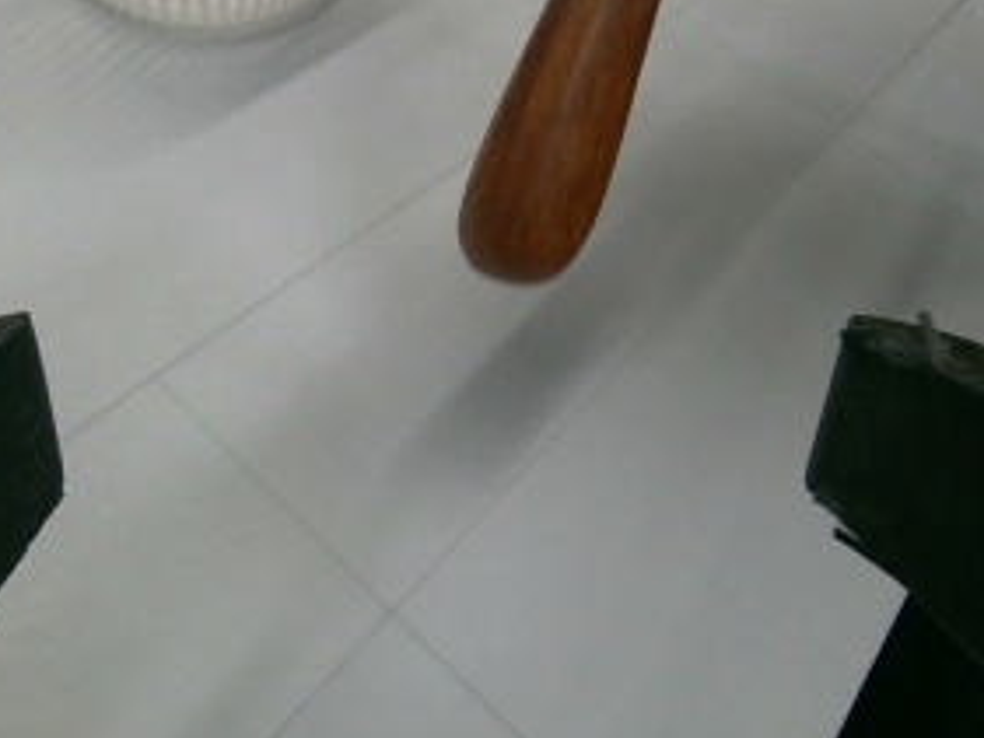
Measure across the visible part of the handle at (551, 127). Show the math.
Physical size ≈ 2.7 cm
Edges: (499, 110), (618, 150)
Size in pixels = √((618 - 499)² + (150 - 110)²) = 126 px
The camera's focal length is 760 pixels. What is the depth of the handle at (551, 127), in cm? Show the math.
Depth = focal length × physical size / size in pixels = 760 × 2.7 / 126 = 16.3 cm
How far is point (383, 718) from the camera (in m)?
0.183
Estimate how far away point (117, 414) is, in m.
0.207
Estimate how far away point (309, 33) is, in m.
0.299
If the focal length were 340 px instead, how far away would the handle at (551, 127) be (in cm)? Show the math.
Depth = focal length × physical size / size in pixels = 340 × 2.7 / 126 = 7.3 cm
